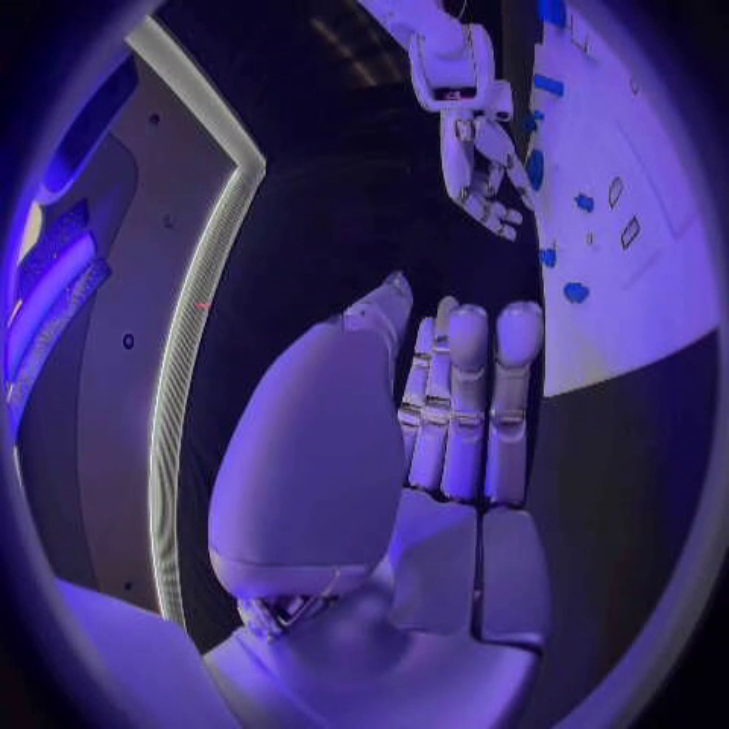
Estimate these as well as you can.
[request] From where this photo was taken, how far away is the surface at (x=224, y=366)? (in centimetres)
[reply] It's 110.0 cm away.
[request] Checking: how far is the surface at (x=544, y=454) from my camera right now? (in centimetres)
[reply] Somewhere near 21.4 cm.
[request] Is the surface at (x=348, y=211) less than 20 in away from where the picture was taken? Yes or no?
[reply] no
